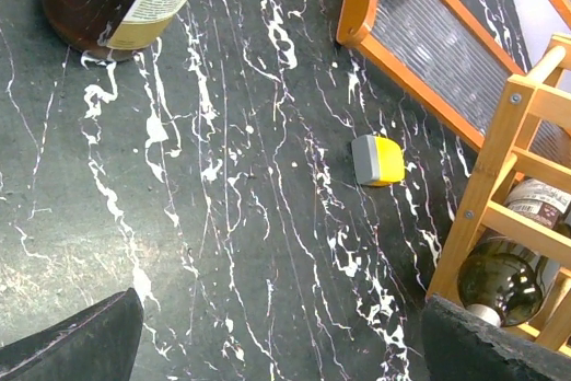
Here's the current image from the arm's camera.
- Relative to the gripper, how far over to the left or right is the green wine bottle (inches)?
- Right: 7.4 inches
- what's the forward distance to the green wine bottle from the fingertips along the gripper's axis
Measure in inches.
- 6.0 inches
